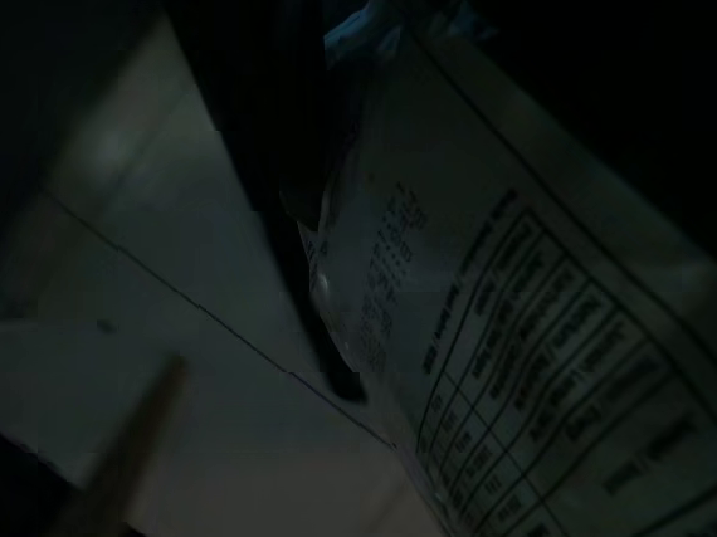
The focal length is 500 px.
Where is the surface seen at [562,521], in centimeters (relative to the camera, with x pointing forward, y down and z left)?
(7.9, 4.1, -3.3)

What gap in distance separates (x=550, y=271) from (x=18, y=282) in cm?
99.1

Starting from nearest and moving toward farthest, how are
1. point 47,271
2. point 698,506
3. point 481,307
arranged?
point 698,506 < point 481,307 < point 47,271

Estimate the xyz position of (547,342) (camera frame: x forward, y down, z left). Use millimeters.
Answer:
(72, 11, -28)

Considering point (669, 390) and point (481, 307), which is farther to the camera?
point (481, 307)

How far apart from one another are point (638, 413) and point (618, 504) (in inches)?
0.61

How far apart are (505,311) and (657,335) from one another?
2.3 centimetres

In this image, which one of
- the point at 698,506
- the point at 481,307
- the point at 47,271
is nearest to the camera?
the point at 698,506

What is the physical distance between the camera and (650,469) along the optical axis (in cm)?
6.3

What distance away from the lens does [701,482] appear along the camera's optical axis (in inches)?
2.26

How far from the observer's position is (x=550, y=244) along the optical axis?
68mm

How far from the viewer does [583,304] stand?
6.6 cm

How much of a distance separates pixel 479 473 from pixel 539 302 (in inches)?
1.50

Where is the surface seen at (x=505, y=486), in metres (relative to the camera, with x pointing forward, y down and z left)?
(0.089, 0.040, -0.027)

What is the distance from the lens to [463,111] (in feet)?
0.277

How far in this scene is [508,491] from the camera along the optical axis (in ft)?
0.289

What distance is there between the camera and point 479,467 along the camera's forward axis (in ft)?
0.297

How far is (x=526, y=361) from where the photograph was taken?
77 millimetres

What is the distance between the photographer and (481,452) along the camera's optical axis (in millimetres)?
90

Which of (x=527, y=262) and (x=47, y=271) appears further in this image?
(x=47, y=271)

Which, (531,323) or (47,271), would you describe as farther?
(47,271)
